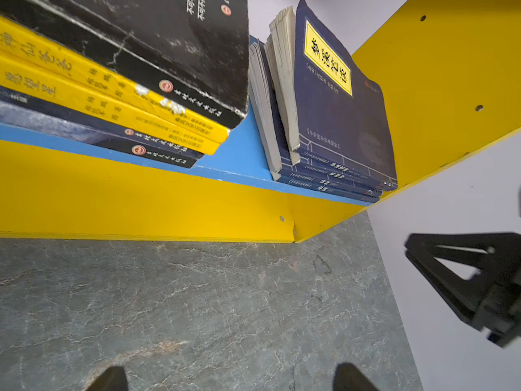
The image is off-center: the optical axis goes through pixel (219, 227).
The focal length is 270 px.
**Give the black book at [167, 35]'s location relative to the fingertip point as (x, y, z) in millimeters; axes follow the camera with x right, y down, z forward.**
(-26, -132, 31)

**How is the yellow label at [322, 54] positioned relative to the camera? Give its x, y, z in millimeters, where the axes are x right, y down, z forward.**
(93, -154, 264)

